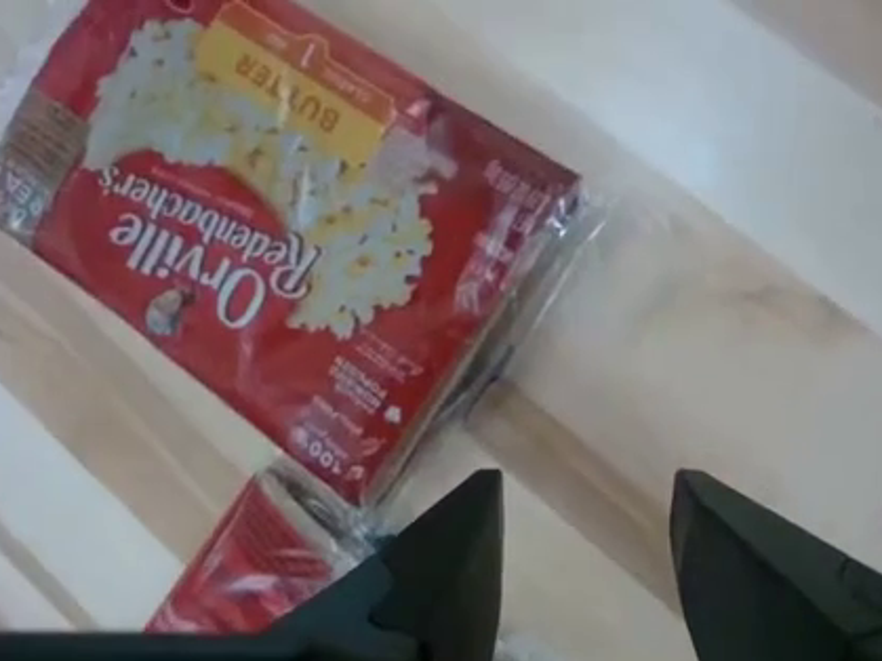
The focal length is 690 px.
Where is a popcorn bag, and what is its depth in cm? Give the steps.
Location: (308, 222)
Edge pixels: (160, 349), (374, 54)
Span in pixels = sqrt((374 - 160)^2 + (349 - 54)^2) = 364 px
Physical span ≈ 9.2 cm
Depth = focal length * physical span / span in pixels = 690 * 9.2 / 364 = 17.4 cm
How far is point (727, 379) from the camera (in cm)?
17.9
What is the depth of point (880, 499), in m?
0.173
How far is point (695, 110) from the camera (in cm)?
17.8
